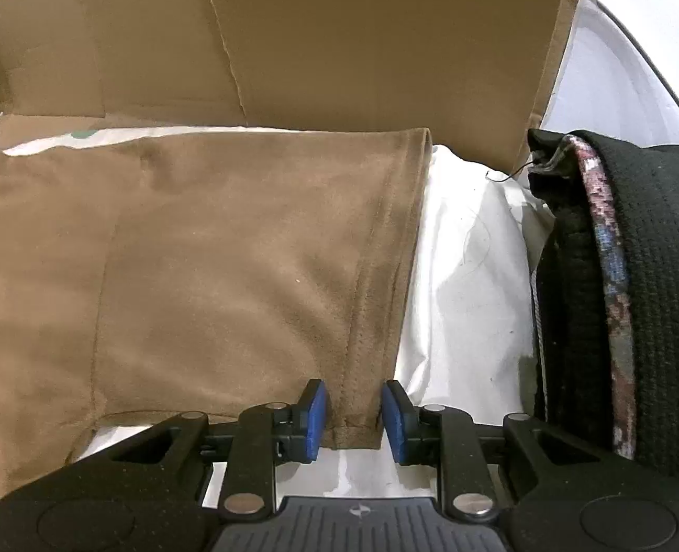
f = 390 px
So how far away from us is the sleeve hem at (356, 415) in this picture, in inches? ~6.6 in
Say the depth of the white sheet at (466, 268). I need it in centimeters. ~20.7 cm
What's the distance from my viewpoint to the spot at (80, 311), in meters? ~0.207 m
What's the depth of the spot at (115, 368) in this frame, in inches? ~7.2 in
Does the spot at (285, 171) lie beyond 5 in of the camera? yes
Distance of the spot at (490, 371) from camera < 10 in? yes
